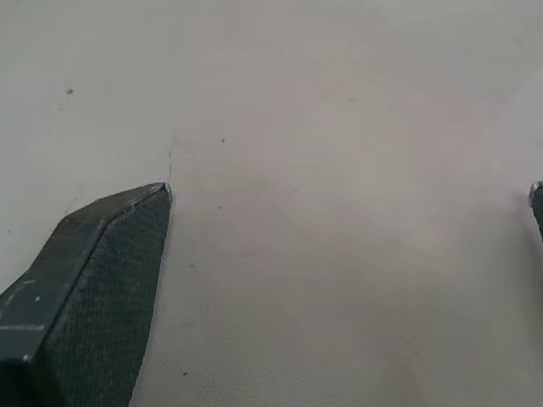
Operator: Camera-to-spot at (230, 389) range?
a: 17 centimeters
b: 9 centimeters
Robot: b: 9 centimeters
Operator: Is the spot at (356, 354) nearer the camera than the spot at (357, 161) is?
a: Yes
b: No
Robot: a: Yes
Operator: how far away is the spot at (370, 179) from the camera in this shot
a: 21 centimeters
b: 11 centimeters
Robot: b: 11 centimeters
Operator: What is the distance between the camera and the spot at (473, 292)?
a: 3 centimeters
b: 5 centimeters
c: 10 centimeters
Robot: c: 10 centimeters
Operator: which is deeper the spot at (160, 398) or the spot at (173, 128)
a: the spot at (173, 128)
b: the spot at (160, 398)
Robot: a: the spot at (173, 128)
